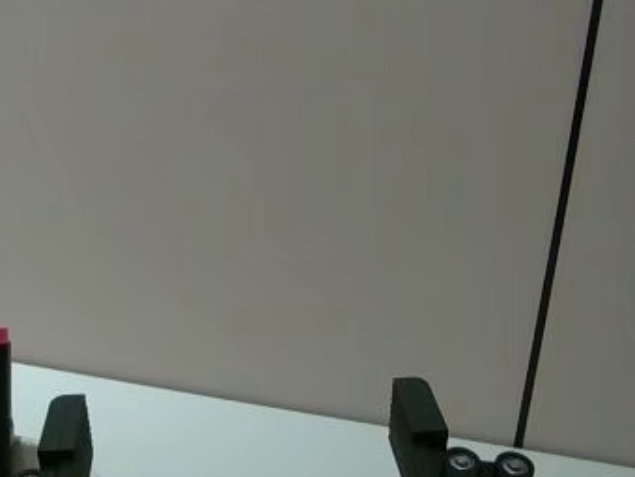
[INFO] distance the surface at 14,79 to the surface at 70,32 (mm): 46
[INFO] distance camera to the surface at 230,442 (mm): 400
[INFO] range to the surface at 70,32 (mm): 363
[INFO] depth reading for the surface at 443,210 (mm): 376
